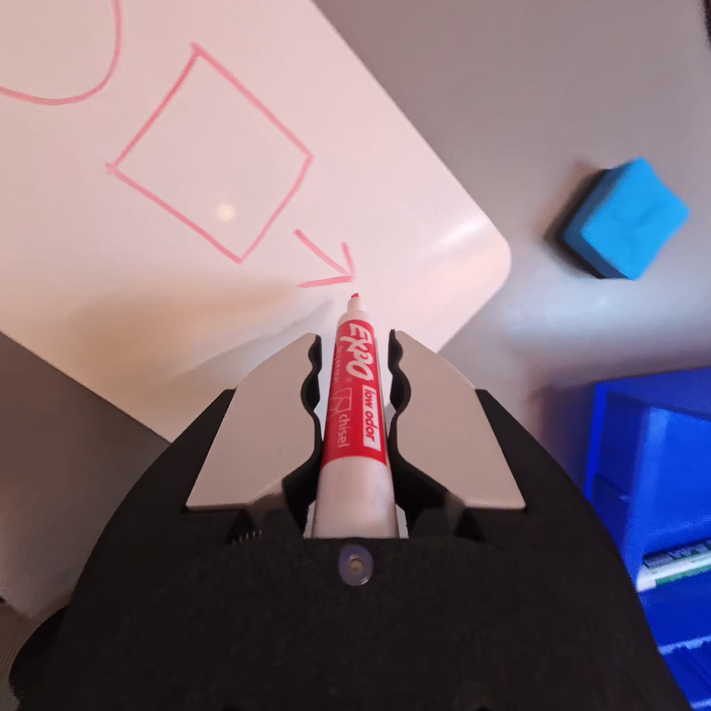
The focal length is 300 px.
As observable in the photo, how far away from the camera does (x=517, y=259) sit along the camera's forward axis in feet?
0.611

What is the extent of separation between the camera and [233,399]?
9.0 cm

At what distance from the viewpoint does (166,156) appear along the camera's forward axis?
0.152 metres

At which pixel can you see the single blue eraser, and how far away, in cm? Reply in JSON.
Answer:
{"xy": [627, 219], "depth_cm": 16.7}

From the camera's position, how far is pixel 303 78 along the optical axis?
15.0cm

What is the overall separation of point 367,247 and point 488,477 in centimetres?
14.1

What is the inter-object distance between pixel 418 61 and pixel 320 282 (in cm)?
12.4

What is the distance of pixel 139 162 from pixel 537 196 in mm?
220

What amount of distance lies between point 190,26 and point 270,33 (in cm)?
3.7

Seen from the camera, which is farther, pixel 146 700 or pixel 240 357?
pixel 240 357

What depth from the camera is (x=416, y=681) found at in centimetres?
3.8

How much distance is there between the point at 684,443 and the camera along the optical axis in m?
0.233

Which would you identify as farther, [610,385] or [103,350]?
[610,385]

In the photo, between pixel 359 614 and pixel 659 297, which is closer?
pixel 359 614

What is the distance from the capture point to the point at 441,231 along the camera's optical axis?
0.578 ft

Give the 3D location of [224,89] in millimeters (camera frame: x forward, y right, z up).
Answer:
(148, -65, 132)

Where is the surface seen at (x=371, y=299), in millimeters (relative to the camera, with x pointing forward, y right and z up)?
(181, 10, 34)

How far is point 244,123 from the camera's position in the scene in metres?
0.152
